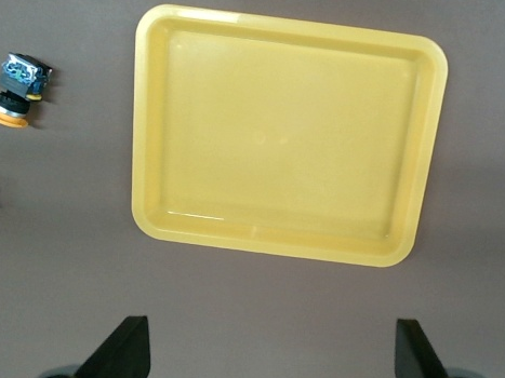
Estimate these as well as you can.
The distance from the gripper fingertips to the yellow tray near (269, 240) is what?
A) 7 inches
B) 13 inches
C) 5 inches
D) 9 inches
B) 13 inches
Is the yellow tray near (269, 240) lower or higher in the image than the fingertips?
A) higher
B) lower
A) higher
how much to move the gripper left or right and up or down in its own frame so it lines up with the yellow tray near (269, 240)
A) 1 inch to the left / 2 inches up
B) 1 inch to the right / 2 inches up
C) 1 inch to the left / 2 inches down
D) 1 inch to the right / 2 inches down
C) 1 inch to the left / 2 inches down
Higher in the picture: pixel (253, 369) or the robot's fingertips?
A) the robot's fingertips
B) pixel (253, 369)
A) the robot's fingertips
